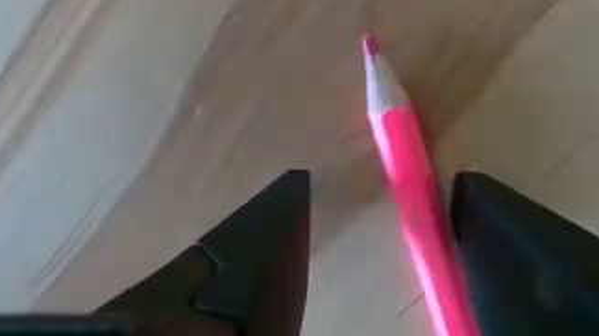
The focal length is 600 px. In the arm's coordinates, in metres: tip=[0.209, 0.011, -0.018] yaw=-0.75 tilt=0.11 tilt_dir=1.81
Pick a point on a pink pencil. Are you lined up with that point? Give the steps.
Pink pencil: at (415, 194)
Spot straight below the gripper: (395, 201)
Gap right in the image ≈ 0.003 m
Gap up in the image ≈ 0.004 m
Image right, in the arm's axes = (cos(yaw), sin(yaw)) = (cos(-0.75), sin(-0.75)) = (0.732, -0.682)
Image up, in the arm's axes = (-sin(yaw), cos(yaw)) = (0.682, 0.732)
Move = gap right · image right + gap up · image up = 0.003 · (0.732, -0.682) + 0.004 · (0.682, 0.732) = (0.005, 0.001) m
Goal = tip + move = (0.209, 0.011) + (0.005, 0.001) = (0.214, 0.012) m
Distance to move = √(0.005² + 0.001²) = 0.005 m
Lined up (within 0.02 m)? 0.005 < 0.02, so yes
